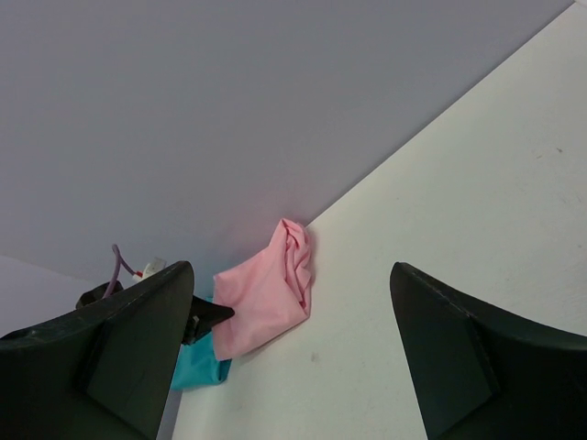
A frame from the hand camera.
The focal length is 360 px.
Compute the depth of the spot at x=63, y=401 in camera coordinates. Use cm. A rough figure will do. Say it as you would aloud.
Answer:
Seven centimetres
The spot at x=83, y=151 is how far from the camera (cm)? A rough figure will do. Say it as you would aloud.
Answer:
Fifty-eight centimetres
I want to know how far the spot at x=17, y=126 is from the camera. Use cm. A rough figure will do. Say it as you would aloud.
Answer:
Fifty-five centimetres
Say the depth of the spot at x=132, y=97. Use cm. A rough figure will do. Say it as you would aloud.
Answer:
Fifty-one centimetres
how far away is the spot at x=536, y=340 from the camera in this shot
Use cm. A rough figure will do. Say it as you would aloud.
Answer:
Seven centimetres
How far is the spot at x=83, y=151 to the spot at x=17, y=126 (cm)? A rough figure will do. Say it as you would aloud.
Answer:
Nine centimetres
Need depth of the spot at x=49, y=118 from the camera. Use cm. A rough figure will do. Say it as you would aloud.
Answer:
Fifty-three centimetres
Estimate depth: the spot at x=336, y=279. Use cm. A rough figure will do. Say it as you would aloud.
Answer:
Fifty-three centimetres
